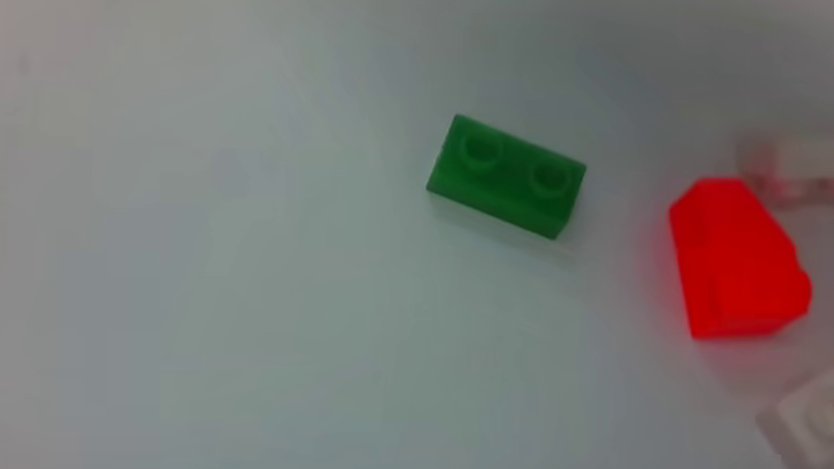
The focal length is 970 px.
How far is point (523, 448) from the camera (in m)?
0.205
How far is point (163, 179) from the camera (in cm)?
21.3
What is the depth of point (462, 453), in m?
0.203
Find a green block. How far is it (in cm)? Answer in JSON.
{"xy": [489, 171], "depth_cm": 21.1}
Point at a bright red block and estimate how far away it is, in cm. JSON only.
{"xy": [744, 279], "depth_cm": 20.8}
